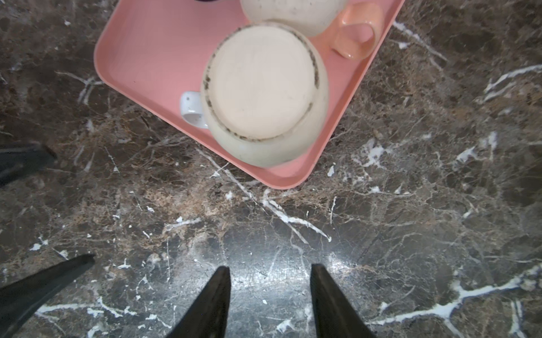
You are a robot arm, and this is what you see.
### Is the pink tray at (161, 38) outside the sphere of radius 400 mm centered on the gripper fingertips?
No

### Compared with the pink tray at (161, 38), is the mug at (264, 90) down or up in the picture?
Down

### Given that the mug at (264, 90) won't move, must the pink tray at (161, 38) go left or right to reach it?
Right

